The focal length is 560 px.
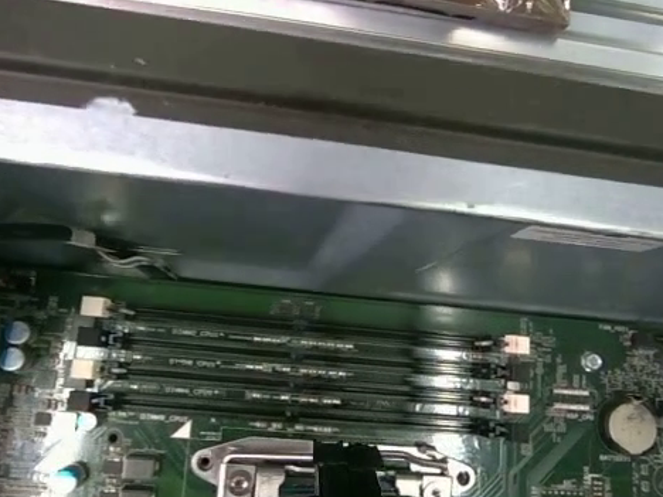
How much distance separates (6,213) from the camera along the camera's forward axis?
13.7 cm

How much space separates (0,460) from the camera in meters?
0.184

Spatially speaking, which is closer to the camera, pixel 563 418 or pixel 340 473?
pixel 340 473

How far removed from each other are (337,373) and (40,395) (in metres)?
0.105

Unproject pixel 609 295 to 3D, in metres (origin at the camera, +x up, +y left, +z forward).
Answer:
(-0.015, -0.086, 0.176)

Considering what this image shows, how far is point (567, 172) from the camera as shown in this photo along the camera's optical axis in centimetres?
6.9

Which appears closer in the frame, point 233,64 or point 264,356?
point 233,64

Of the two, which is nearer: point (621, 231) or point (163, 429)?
point (621, 231)

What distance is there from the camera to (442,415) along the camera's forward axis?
0.211 metres

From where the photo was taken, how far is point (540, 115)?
0.226 feet

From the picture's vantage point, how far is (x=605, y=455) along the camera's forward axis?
0.221 meters

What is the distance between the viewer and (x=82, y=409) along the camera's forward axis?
17.5 cm

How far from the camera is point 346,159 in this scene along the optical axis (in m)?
0.065

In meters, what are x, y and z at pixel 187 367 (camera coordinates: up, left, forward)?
(-0.043, 0.052, 0.199)

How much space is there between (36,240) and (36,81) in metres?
0.107

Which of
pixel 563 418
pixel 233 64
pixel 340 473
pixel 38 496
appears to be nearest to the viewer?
pixel 233 64

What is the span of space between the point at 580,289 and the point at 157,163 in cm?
14.8

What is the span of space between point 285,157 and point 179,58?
1.6 centimetres

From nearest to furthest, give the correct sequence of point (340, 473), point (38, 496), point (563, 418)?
point (340, 473)
point (38, 496)
point (563, 418)

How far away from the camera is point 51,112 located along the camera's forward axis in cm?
5.9

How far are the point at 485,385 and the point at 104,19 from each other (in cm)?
18.8

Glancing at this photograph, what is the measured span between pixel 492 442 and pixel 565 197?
0.169 metres

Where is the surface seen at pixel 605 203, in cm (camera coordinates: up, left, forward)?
(0.6, -3.3, 7.0)
